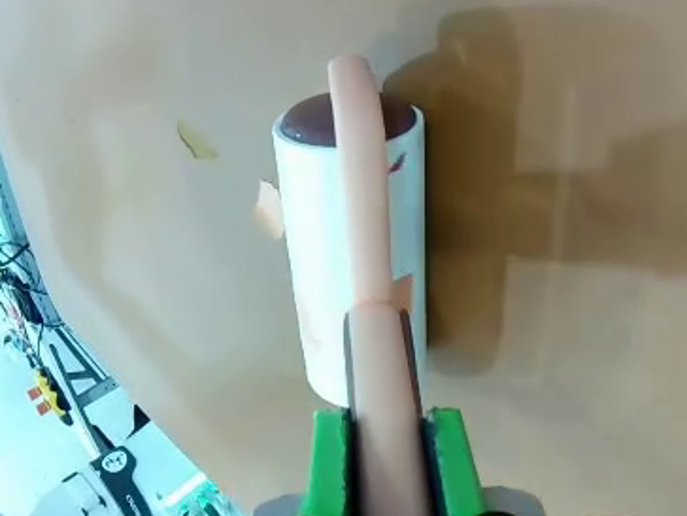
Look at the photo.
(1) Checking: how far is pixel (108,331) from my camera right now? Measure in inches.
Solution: Close to 27.0 in.
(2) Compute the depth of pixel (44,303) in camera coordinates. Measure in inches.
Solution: About 72.1 in from the camera.
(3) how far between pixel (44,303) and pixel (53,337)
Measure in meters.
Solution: Roughly 0.141 m.
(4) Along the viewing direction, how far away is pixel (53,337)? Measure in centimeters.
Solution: 192.2 cm from the camera.
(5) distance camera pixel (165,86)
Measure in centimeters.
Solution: Depth: 34.6 cm.
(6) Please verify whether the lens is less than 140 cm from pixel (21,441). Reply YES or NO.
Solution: NO
